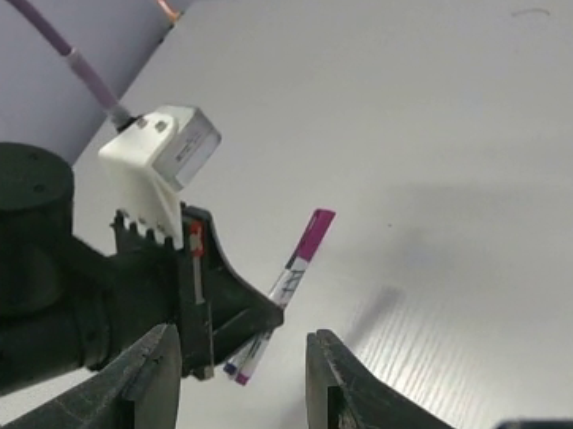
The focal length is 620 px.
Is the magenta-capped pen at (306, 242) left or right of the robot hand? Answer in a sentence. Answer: To reach the magenta-capped pen at (306, 242), the hand has to go right.
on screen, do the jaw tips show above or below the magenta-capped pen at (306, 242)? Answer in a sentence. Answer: In the image, the jaw tips are below the magenta-capped pen at (306, 242).
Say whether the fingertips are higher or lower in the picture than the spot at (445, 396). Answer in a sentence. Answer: In the picture, the fingertips appear higher than the spot at (445, 396).
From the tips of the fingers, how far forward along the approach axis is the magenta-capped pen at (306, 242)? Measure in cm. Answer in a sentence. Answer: The approach depth from the fingertips to the magenta-capped pen at (306, 242) is about 26.0 centimetres.
